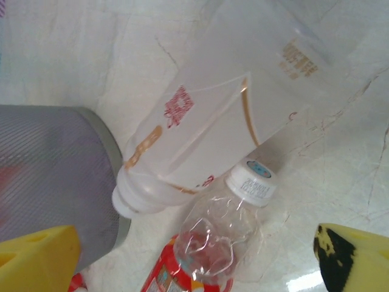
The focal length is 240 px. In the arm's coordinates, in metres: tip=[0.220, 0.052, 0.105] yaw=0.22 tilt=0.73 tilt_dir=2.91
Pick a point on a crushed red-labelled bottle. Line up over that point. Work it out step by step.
Crushed red-labelled bottle: pixel (175, 115)
Where the gripper would land: (263, 191)
Offset right in the image ≈ -0.038 m
Offset up in the image ≈ 0.045 m
Image right, in the arm's axes = (cos(yaw), sin(yaw)) = (cos(0.22), sin(0.22)) = (0.976, 0.218)
Image up, in the arm's axes = (-sin(yaw), cos(yaw)) = (-0.218, 0.976)
Move = offset right · image right + offset up · image up = -0.038 · (0.976, 0.218) + 0.045 · (-0.218, 0.976) = (-0.047, 0.036) m
Target = tip + move = (0.220, 0.052) + (-0.047, 0.036) = (0.173, 0.088) m
Distance to move = √((-0.047)² + 0.036²) = 0.059 m
Lined up before the move (within 0.02 m)? 0.059 ≥ 0.02, so no
